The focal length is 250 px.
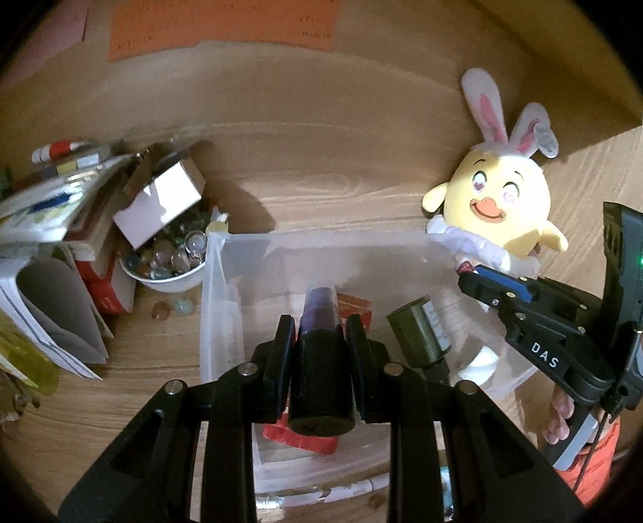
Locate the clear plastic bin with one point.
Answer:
(217, 282)

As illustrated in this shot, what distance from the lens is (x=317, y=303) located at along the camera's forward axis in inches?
4.96

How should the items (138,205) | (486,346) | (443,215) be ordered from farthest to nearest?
1. (443,215)
2. (486,346)
3. (138,205)

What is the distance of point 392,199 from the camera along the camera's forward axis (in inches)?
12.92

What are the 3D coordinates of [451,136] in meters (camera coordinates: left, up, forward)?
(-0.177, 0.170, 0.274)

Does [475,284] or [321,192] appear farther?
[321,192]

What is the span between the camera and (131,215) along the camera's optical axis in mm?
143

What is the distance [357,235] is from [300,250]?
48mm

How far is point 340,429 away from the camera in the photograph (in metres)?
0.08

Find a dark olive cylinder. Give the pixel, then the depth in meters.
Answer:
(418,336), 0.175 meters

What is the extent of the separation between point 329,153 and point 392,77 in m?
0.11

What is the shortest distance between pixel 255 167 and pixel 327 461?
0.27 meters

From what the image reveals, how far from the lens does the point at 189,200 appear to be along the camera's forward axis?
15.9 centimetres

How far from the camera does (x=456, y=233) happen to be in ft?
0.82

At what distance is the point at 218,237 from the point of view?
0.16 metres

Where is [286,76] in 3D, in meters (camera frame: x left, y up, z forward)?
(0.031, 0.164, 0.175)

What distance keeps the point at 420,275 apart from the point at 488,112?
0.23m

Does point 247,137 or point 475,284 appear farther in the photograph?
point 247,137

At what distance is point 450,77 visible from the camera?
8.11 inches
